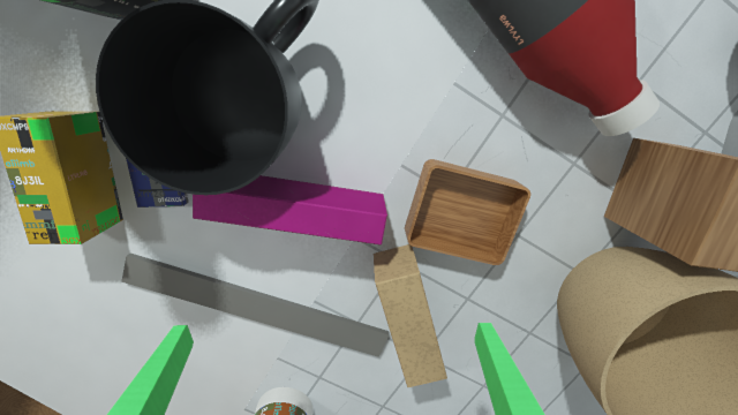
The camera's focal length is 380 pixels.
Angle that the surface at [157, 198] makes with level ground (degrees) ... 0
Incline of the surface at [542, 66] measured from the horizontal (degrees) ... 62
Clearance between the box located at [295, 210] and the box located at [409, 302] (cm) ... 2.3
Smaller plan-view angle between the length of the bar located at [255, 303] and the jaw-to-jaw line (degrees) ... 20
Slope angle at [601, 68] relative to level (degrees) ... 30
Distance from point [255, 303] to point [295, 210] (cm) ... 10.1
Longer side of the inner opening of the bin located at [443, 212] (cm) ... 6.3
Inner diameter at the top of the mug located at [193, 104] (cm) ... 8.1
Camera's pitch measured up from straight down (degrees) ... 19
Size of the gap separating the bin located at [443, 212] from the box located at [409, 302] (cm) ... 0.6
